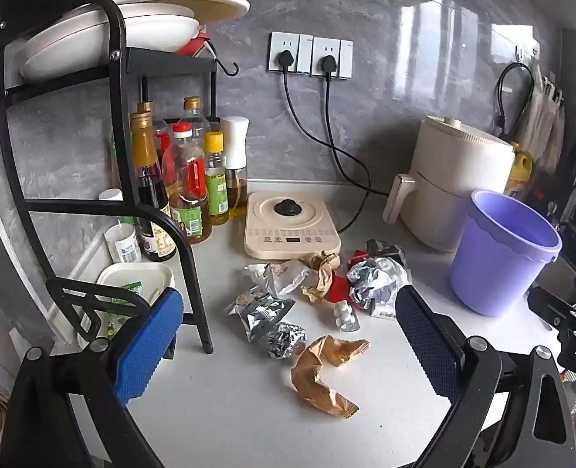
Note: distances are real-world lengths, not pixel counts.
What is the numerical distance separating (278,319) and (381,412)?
173 millimetres

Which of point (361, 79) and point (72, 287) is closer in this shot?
point (72, 287)

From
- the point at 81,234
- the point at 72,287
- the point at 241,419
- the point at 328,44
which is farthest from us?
the point at 328,44

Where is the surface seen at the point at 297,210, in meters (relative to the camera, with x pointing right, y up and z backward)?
(0.020, 0.048, -0.551)

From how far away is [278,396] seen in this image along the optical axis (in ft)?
0.86

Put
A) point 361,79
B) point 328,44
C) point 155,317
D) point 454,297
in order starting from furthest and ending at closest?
point 361,79 → point 328,44 → point 454,297 → point 155,317

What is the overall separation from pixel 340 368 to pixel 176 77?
0.60 metres

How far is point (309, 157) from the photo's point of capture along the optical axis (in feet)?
1.96

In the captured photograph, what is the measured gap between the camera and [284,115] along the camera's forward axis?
0.54m

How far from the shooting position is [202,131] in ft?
1.50

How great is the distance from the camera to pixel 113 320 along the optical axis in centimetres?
28.1

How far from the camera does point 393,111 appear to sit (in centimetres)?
54.7

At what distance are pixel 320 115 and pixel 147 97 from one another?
387 mm

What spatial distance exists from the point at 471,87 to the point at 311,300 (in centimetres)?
67.1

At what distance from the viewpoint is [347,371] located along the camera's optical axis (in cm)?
29.4

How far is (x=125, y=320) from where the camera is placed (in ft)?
0.94

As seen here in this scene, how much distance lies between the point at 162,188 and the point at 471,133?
55.9cm

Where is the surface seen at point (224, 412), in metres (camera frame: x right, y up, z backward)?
(-0.068, -0.196, -0.239)

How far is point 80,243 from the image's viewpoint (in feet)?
1.06

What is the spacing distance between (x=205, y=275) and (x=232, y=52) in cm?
43.7

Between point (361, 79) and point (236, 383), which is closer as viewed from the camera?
point (236, 383)

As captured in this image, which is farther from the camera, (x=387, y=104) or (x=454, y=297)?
(x=387, y=104)

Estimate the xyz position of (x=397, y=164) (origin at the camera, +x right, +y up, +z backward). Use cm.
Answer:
(27.9, 17.3, -62.4)
